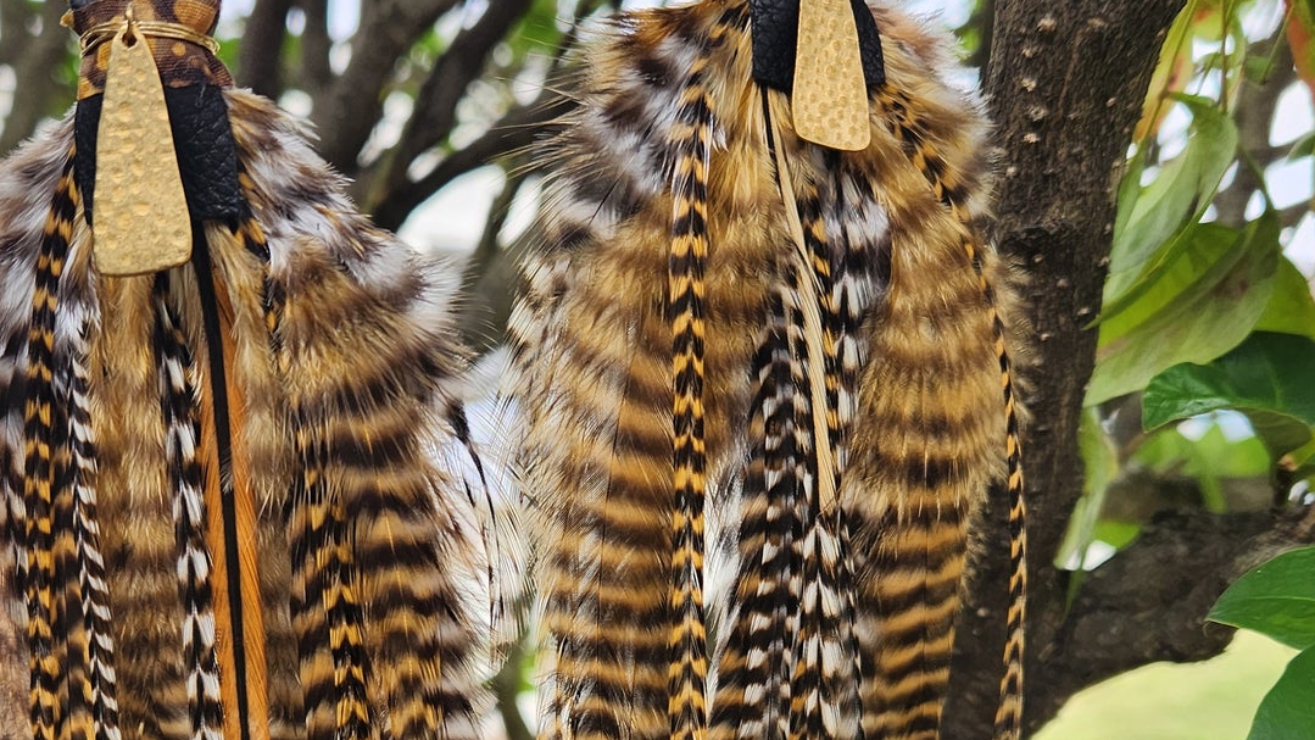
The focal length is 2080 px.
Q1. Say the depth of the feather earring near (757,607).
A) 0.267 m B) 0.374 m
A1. A

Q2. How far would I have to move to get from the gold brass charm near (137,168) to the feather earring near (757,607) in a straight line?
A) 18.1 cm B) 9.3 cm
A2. B

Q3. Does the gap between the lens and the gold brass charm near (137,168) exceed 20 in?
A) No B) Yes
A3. A

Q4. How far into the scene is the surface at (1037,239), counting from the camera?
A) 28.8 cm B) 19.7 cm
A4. A

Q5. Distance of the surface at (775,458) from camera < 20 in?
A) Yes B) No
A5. A

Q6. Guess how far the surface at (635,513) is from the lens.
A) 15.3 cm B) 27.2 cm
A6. B

